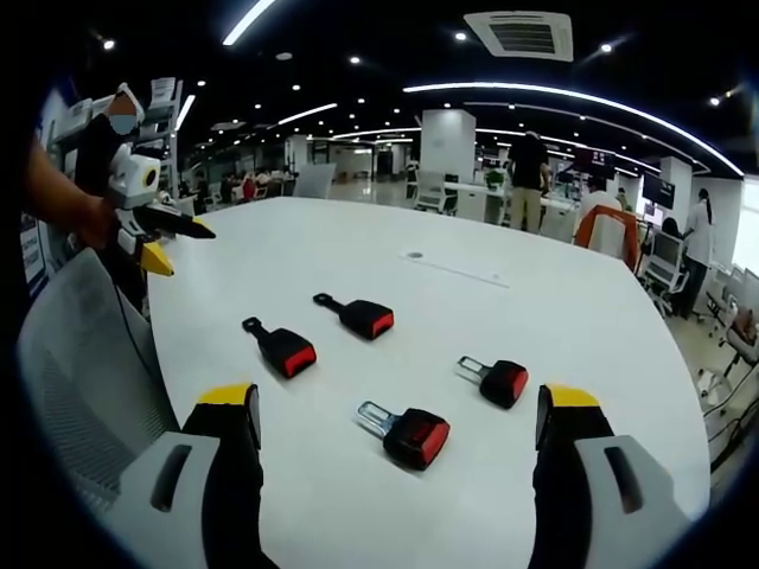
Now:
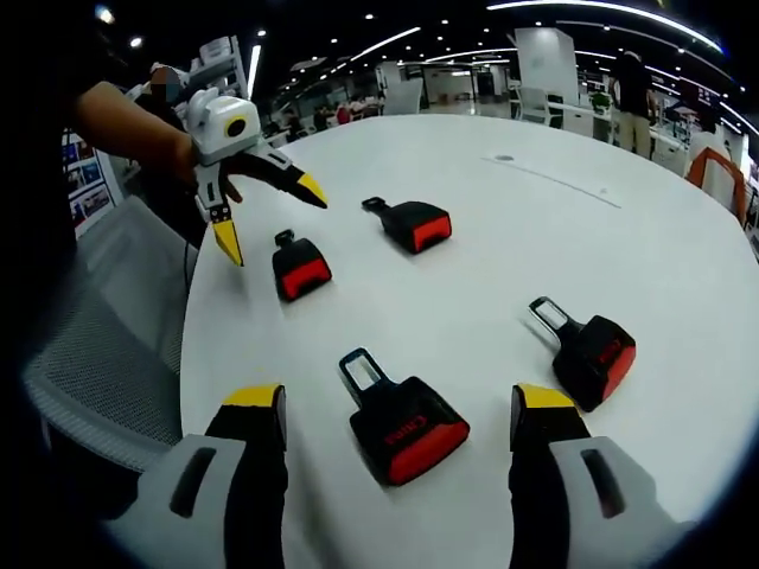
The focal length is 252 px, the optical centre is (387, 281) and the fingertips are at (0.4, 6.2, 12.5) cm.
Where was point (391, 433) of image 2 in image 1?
[414, 434]
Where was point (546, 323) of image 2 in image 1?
[469, 370]
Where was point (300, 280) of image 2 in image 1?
[296, 362]
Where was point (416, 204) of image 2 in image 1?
[365, 303]
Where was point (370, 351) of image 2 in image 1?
[374, 401]
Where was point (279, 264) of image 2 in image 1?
[274, 350]
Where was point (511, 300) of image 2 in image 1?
[444, 361]
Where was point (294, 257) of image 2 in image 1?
[288, 345]
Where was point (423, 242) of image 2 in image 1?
[377, 331]
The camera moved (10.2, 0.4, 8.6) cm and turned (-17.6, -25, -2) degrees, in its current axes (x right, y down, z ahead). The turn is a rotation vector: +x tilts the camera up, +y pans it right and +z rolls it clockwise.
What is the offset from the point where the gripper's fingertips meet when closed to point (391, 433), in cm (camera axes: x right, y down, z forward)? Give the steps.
Same point in image 1: (414, 434)
Lens distortion: noticeable, but triangulation still works here
With the camera's turn undone = (414, 434) rotated by (17.6, 25, 2) degrees = (523, 358)
Parallax in x = 523 - 391 = 132 px
Pixels from centre = 523 - 387 = 136 px
Depth = (focal length * move right - pixels from centre * move ahead) / parallax = (252 * 10.2 - 136 * 8.6) / 132 = (2570.4 - 1169.6) / 132 = 1400.8 / 132 = 10.6 cm
Right of the camera: about 0.2 cm
Down from the camera: about 7.3 cm
Offset = (right, down, depth) - fingertips = (0.2, 7.3, 10.6) - (0.4, 6.2, 12.5) = (-0.2, 1.1, -1.9) cm
Is that point where the fingertips would close? maybe
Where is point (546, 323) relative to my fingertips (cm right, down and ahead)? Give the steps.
Same point in image 1: (469, 370)
Lens distortion: too large to triangulate
Depth by eye: about 15.0 cm
Right of the camera: about 11.1 cm
Down from the camera: about 2.9 cm
Offset = (right, down, depth) - fingertips = (11.1, 2.9, 15.0) - (0.4, 6.2, 12.5) = (10.7, -3.3, 2.5) cm
Is that point where the fingertips would close? no
